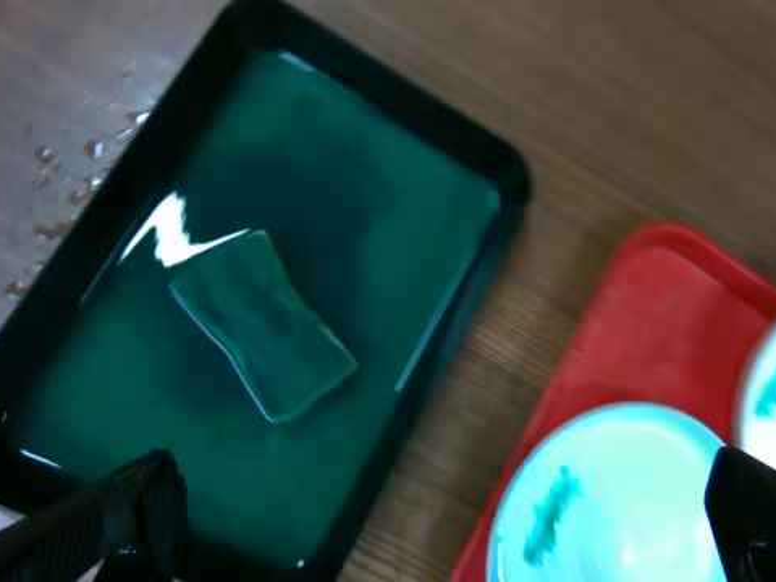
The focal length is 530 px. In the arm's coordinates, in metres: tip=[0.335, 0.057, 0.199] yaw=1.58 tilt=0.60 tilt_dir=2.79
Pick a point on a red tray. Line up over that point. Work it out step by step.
Red tray: at (684, 307)
Where the gripper would land: (358, 388)
Offset right in the picture ≈ 0.215 m
Offset up in the picture ≈ 0.052 m
Picture right, in the arm's axes = (cos(yaw), sin(yaw)) = (cos(1.58), sin(1.58)) = (-0.009, 1.000)
Picture up, in the arm's axes = (-sin(yaw), cos(yaw)) = (-1.000, -0.009)
Move = offset right * picture right + offset up * picture up = 0.215 * (-0.009, 1.000) + 0.052 * (-1.000, -0.009) = (-0.054, 0.215) m
Goal = tip + move = (0.335, 0.057) + (-0.054, 0.215) = (0.281, 0.272) m
Length of the move = sqrt((-0.054)^2 + 0.215^2) = 0.222 m
Already lined up (within 0.02 m)? 0.222 >= 0.02, so no
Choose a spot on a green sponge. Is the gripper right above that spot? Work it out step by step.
Green sponge: at (231, 288)
Where the gripper would land: (358, 388)
Offset right in the picture ≈ -0.070 m
Offset up in the picture ≈ 0.054 m
Picture right, in the arm's axes = (cos(yaw), sin(yaw)) = (cos(1.58), sin(1.58)) = (-0.009, 1.000)
Picture up, in the arm's axes = (-sin(yaw), cos(yaw)) = (-1.000, -0.009)
Move = offset right * picture right + offset up * picture up = -0.070 * (-0.009, 1.000) + 0.054 * (-1.000, -0.009) = (-0.053, -0.070) m
Goal = tip + move = (0.335, 0.057) + (-0.053, -0.070) = (0.282, -0.013) m
Length of the move = sqrt((-0.053)^2 + (-0.070)^2) = 0.088 m
Lined up (within 0.02 m)? 0.088 >= 0.02, so no
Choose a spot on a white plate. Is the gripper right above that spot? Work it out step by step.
White plate: at (602, 519)
Where the gripper would land: (358, 388)
Offset right in the picture ≈ 0.151 m
Offset up in the picture ≈ -0.081 m
Picture right, in the arm's axes = (cos(yaw), sin(yaw)) = (cos(1.58), sin(1.58)) = (-0.009, 1.000)
Picture up, in the arm's axes = (-sin(yaw), cos(yaw)) = (-1.000, -0.009)
Move = offset right * picture right + offset up * picture up = 0.151 * (-0.009, 1.000) + (-0.081) * (-1.000, -0.009) = (0.080, 0.152) m
Goal = tip + move = (0.335, 0.057) + (0.080, 0.152) = (0.415, 0.209) m
Length of the move = sqrt(0.080^2 + 0.152^2) = 0.172 m
Lined up (within 0.02 m)? 0.172 >= 0.02, so no
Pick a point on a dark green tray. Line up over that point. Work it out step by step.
Dark green tray: at (261, 31)
Where the gripper would land: (358, 388)
Offset right in the picture ≈ -0.059 m
Offset up in the picture ≈ 0.193 m
Picture right, in the arm's axes = (cos(yaw), sin(yaw)) = (cos(1.58), sin(1.58)) = (-0.009, 1.000)
Picture up, in the arm's axes = (-sin(yaw), cos(yaw)) = (-1.000, -0.009)
Move = offset right * picture right + offset up * picture up = -0.059 * (-0.009, 1.000) + 0.193 * (-1.000, -0.009) = (-0.192, -0.061) m
Goal = tip + move = (0.335, 0.057) + (-0.192, -0.061) = (0.143, -0.004) m
Length of the move = sqrt((-0.192)^2 + (-0.061)^2) = 0.201 m
Already lined up (within 0.02 m)? 0.201 >= 0.02, so no
